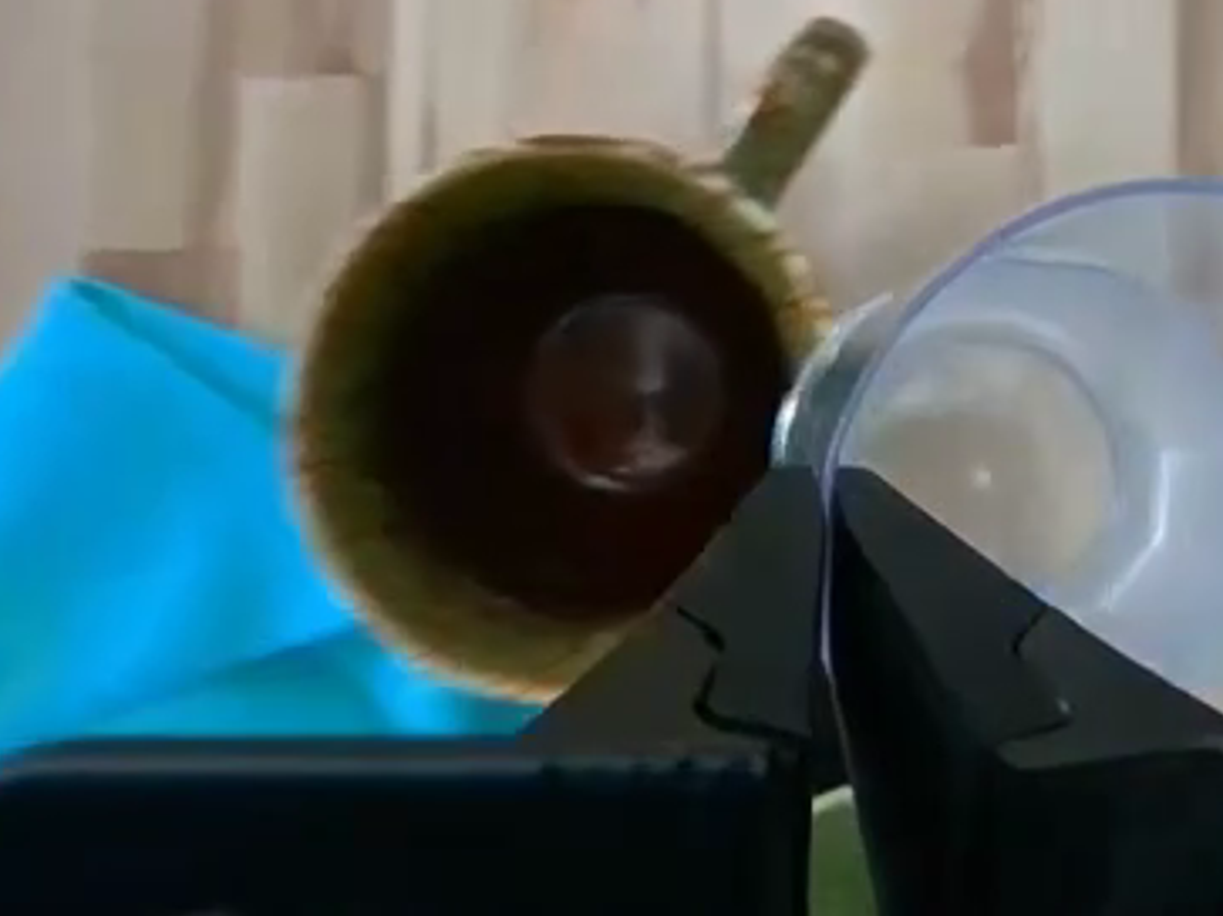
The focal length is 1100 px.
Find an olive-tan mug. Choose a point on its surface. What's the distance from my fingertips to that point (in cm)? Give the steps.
Where the fingertips would meet: pixel (840, 523), depth ≈ 11.0 cm
Olive-tan mug: pixel (554, 402), depth ≈ 30.0 cm
Ahead = object depth - fingertip depth = 30.0 - 11.0 = 19.0 cm
Right of the fingertips ≈ -6.1 cm
Down from the fingertips ≈ 0.0 cm
Total distance = √(ahead² + right² + down²) = √(19.0² + (-6.1)² + 0.0²) = 20.0 cm
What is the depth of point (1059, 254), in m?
0.161
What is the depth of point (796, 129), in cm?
20.8
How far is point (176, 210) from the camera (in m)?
0.315
